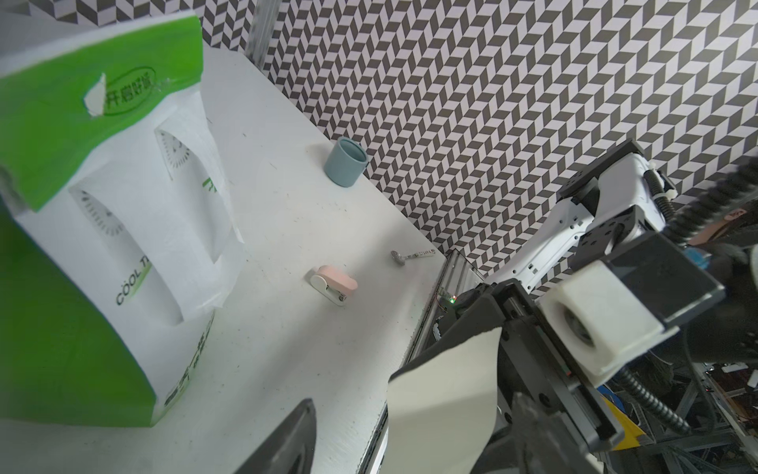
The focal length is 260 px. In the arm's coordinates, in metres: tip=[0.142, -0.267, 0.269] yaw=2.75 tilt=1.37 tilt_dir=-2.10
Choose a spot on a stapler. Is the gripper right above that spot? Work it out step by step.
Stapler: pixel (335, 285)
Spot straight below the gripper: below the picture
Offset right in the picture ≈ 0.032 m
Offset up in the picture ≈ 0.235 m
Picture right, in the arm's axes = (cos(yaw), sin(yaw)) = (cos(2.75), sin(2.75)) = (-0.924, 0.382)
Picture up, in the arm's axes = (-sin(yaw), cos(yaw)) = (-0.382, -0.924)
Move = offset right × picture right + offset up × picture up = 0.032 × (-0.924, 0.382) + 0.235 × (-0.382, -0.924) = (-0.119, -0.205) m
New position = tip + move = (0.142, -0.267) + (-0.119, -0.205) = (0.023, -0.472) m
Length of the move = √((-0.119)² + (-0.205)²) = 0.237 m
Lined up (within 0.02 m)? 0.237 ≥ 0.02, so no
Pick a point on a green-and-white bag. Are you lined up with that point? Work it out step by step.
Green-and-white bag: pixel (117, 280)
Spot straight below the gripper: below the picture
Offset right in the picture ≈ -0.118 m
Offset up in the picture ≈ 0.050 m
Picture right, in the arm's axes = (cos(yaw), sin(yaw)) = (cos(2.75), sin(2.75)) = (-0.924, 0.382)
Picture up, in the arm's axes = (-sin(yaw), cos(yaw)) = (-0.382, -0.924)
Move = offset right × picture right + offset up × picture up = -0.118 × (-0.924, 0.382) + 0.050 × (-0.382, -0.924) = (0.090, -0.091) m
New position = tip + move = (0.142, -0.267) + (0.090, -0.091) = (0.232, -0.358) m
Length of the move = √(0.090² + (-0.091)²) = 0.128 m
Lined up (within 0.02 m)? 0.128 ≥ 0.02, so no
